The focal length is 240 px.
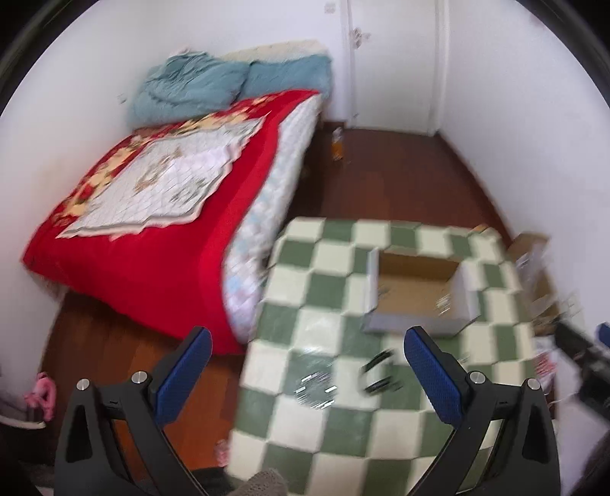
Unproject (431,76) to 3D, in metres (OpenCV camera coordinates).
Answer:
(1.132, -1.653, 1.410)

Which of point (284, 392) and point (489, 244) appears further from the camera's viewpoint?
point (489, 244)

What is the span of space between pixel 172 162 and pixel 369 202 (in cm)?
101.7

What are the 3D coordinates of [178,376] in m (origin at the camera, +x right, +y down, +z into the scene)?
(-0.049, 0.045, 0.071)

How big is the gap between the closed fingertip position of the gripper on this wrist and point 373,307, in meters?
0.21

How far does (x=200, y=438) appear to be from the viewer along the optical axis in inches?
22.58

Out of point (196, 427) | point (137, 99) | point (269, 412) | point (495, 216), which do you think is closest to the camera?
point (269, 412)

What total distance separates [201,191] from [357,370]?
0.57 metres

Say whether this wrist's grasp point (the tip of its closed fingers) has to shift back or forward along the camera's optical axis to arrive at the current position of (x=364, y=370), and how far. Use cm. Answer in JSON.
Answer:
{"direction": "forward", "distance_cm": 18.9}

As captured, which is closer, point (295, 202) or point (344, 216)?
point (344, 216)

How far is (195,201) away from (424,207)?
3.896 ft

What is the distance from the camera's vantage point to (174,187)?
652 mm

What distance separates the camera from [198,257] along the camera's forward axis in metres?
0.43

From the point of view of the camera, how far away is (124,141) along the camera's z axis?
51.10 inches

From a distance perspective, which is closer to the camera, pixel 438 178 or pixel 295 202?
pixel 295 202

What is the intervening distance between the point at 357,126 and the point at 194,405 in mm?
2453

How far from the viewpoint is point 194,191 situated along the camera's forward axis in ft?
1.97

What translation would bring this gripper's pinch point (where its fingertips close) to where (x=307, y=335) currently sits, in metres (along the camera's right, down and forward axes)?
(0.001, 0.090, 0.239)

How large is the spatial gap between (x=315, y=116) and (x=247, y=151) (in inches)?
27.90

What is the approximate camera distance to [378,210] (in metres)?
1.21

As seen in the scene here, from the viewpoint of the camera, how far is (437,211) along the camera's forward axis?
1.18 m

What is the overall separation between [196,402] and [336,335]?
2.159ft

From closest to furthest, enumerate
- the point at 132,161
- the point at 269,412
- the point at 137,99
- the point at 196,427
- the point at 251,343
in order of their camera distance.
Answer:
the point at 269,412 < the point at 251,343 < the point at 196,427 < the point at 132,161 < the point at 137,99

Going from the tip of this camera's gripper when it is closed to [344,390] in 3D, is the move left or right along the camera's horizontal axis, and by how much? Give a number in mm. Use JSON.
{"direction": "right", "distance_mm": 56}

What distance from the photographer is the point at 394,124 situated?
191.4cm

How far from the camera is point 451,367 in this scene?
0.232ft

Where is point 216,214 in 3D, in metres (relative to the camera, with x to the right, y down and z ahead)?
(-0.206, -0.101, 0.502)
